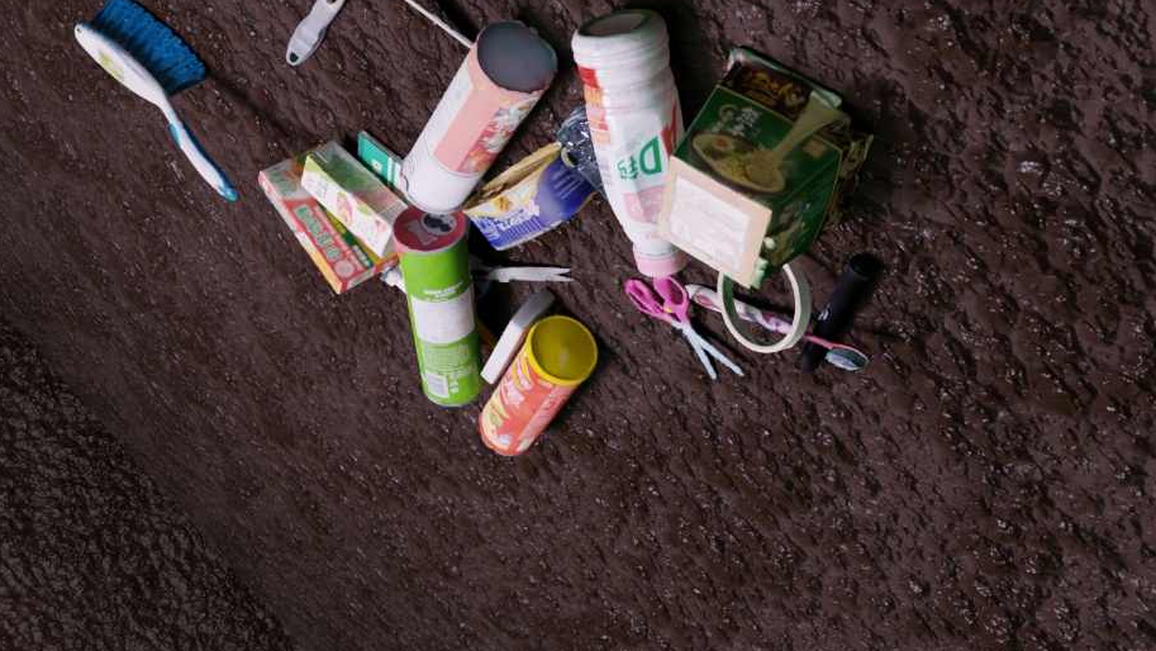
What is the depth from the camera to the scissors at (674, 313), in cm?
101.1
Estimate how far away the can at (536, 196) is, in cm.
99.6
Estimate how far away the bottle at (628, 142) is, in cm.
85.4
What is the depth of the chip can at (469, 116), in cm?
98.9
